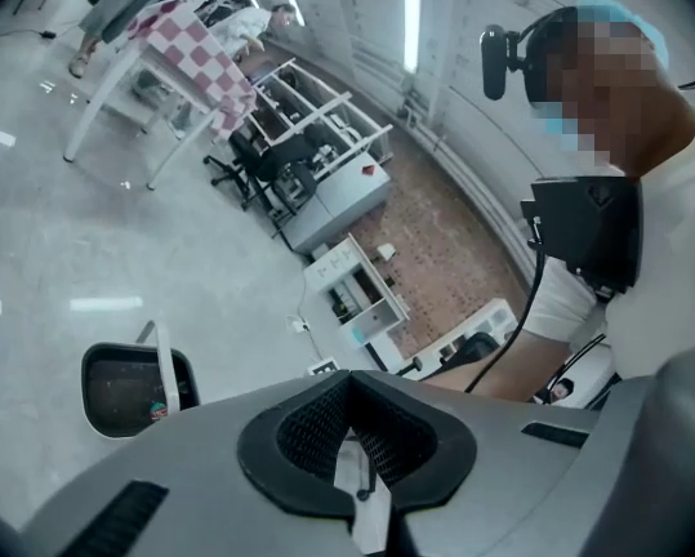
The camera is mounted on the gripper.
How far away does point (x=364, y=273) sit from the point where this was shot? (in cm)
269.7 centimetres.

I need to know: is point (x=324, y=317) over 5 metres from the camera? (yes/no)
No.

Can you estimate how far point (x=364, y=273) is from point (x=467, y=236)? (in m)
1.593 metres.

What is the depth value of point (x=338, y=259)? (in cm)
230.8 centimetres.

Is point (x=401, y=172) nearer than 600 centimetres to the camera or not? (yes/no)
Yes.

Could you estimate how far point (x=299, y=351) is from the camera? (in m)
1.279 metres.

